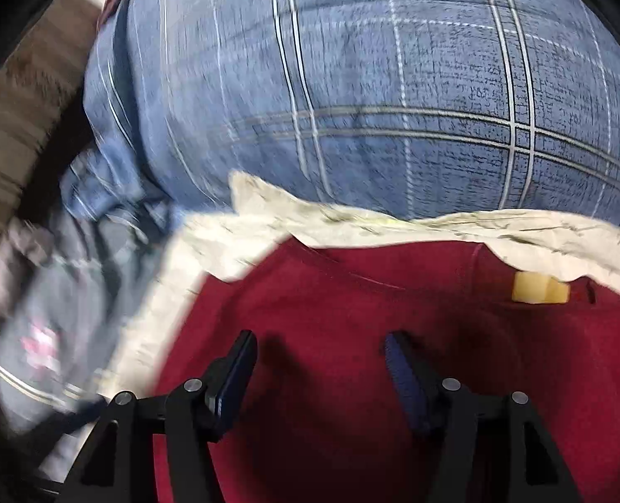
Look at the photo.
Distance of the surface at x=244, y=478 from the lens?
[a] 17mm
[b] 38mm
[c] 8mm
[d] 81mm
[d]
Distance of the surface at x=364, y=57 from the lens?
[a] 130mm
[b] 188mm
[a]
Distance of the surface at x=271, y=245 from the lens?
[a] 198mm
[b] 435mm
[a]
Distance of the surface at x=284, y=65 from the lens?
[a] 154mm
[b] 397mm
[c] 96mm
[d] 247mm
[a]
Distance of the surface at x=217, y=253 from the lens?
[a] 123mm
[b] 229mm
[b]
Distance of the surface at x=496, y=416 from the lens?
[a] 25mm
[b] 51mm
[b]
